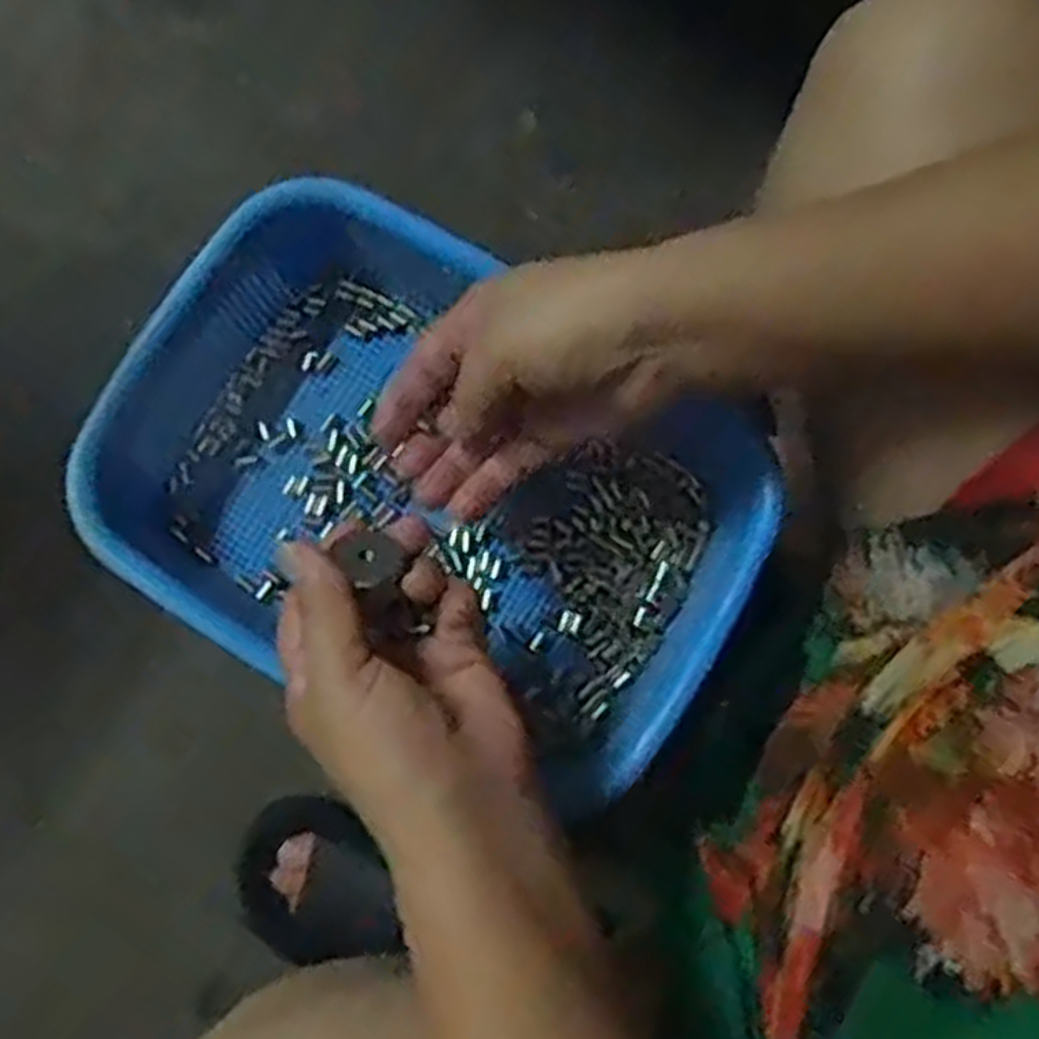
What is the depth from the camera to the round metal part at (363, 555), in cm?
40.5
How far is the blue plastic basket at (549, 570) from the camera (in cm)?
51.1
